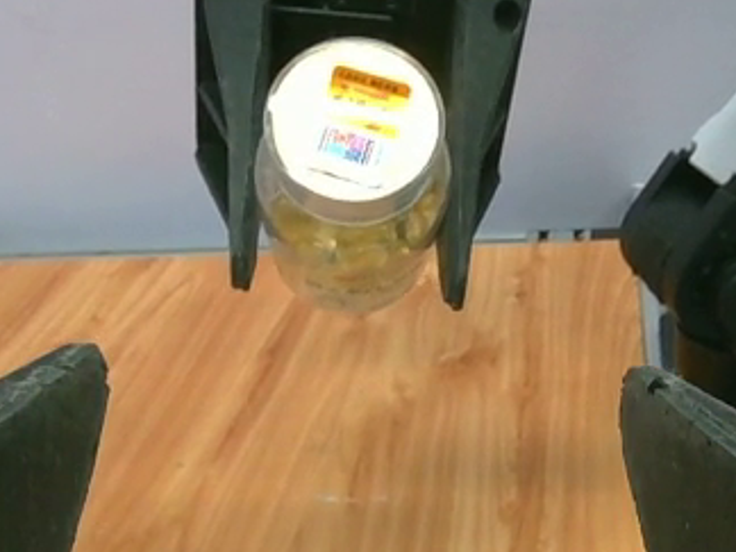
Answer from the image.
Checking the point at column 28, row 271 against the point at column 173, row 457, the farther from the camera turns out to be the point at column 28, row 271.
The point at column 546, row 76 appears at a camera distance of 74.7 centimeters.
The distance from the camera to the point at column 482, row 523 is 47.0 centimeters.
The point at column 173, row 457 and the point at column 173, row 389 are 7.5 centimeters apart.
Along the camera's viewing axis, the point at column 69, row 230 is 93.9 centimeters out.
